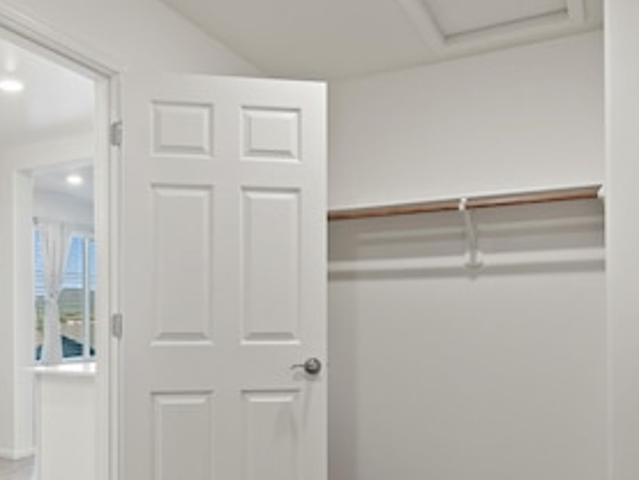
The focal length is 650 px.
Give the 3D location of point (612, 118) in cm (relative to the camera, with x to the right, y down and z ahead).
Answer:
(107, -43, 278)

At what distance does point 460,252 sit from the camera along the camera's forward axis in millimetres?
3560

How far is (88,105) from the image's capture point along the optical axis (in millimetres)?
4337

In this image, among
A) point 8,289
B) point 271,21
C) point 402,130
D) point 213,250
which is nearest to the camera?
point 213,250

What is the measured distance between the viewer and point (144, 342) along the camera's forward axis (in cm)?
243

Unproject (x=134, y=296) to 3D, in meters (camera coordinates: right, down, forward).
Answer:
(-0.72, 0.22, 2.43)

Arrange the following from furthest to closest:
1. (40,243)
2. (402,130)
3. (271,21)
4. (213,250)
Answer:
(40,243), (402,130), (271,21), (213,250)

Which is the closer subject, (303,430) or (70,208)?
(303,430)

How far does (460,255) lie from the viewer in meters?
3.56

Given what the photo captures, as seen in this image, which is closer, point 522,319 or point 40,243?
point 522,319

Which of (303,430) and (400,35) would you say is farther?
(400,35)

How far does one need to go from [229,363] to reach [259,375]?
135 millimetres

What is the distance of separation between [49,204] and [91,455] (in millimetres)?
4484

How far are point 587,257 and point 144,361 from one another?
2.15 metres

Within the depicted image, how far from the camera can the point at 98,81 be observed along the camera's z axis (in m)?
2.55

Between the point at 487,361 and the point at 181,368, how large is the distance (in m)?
1.69

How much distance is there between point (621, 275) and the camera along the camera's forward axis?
269 centimetres

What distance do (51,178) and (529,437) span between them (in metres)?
4.71

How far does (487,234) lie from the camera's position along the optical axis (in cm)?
351

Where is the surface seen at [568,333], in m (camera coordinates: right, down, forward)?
(1.15, 0.46, 3.33)

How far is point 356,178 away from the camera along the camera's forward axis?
12.6 feet

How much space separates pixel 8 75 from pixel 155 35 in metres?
1.39

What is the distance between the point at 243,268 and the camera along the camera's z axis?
8.59ft
